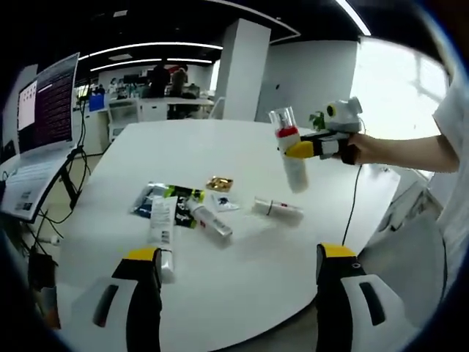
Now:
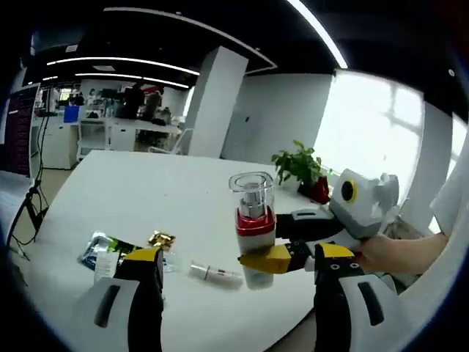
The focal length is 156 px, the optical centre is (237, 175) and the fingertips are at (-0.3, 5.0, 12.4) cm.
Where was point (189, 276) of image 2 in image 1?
[252, 213]
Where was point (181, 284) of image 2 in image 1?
[245, 220]
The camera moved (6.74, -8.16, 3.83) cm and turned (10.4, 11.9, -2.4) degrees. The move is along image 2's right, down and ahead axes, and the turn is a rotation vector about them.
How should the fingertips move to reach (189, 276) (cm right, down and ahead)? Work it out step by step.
Same point in image 1: (252, 213)
Lens distortion: too large to triangulate
Estimated depth ≈ 28.4 cm
Right of the camera ≈ -10.8 cm
Down from the camera ≈ 22.7 cm
From the fingertips = (right, down, depth) − fingertips = (-10.8, 22.7, 28.4) − (-0.3, 5.0, 12.4) = (-10.5, 17.7, 16.0) cm
Would closing now pinch that exact spot? no
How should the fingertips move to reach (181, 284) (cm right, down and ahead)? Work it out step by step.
Same point in image 1: (245, 220)
Lens distortion: too large to triangulate
Estimated depth ≈ 25.8 cm
Right of the camera ≈ -12.1 cm
Down from the camera ≈ 23.2 cm
From the fingertips = (right, down, depth) − fingertips = (-12.1, 23.2, 25.8) − (-0.3, 5.0, 12.4) = (-11.8, 18.2, 13.4) cm
Would closing now pinch that exact spot? no
